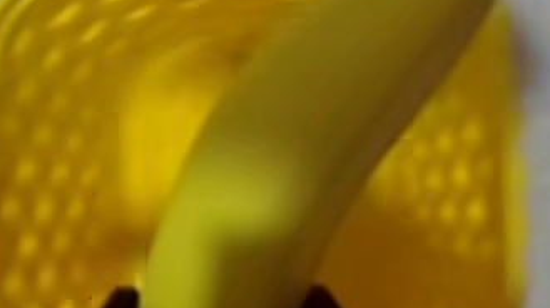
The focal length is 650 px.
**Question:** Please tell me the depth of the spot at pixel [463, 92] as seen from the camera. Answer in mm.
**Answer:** 225 millimetres

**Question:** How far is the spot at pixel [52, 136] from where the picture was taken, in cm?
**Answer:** 24.8 centimetres

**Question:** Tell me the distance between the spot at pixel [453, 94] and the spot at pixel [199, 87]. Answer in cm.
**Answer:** 12.1 centimetres

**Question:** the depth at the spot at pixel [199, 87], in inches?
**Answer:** 11.8 inches

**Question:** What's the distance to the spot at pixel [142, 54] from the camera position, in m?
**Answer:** 0.295 metres

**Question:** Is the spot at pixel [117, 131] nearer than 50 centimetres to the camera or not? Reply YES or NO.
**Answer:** YES

